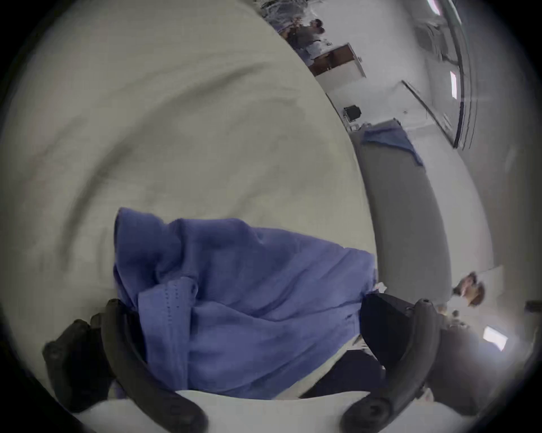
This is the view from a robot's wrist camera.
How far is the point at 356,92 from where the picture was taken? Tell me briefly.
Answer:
It's roughly 4996 millimeters from the lens.
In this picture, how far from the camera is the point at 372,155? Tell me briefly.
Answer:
Roughly 1054 millimeters from the viewpoint.
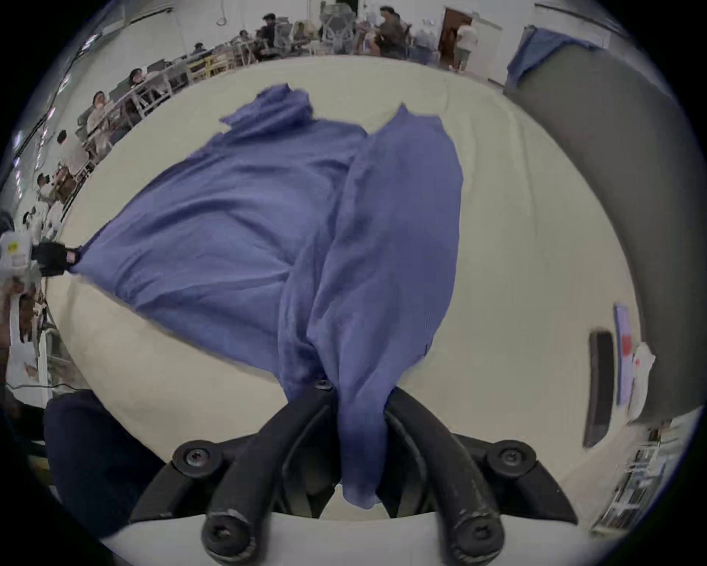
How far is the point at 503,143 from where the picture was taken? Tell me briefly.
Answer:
It's roughly 286 millimeters from the lens.
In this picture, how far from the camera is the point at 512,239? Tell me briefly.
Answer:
Roughly 189 millimeters from the viewpoint.
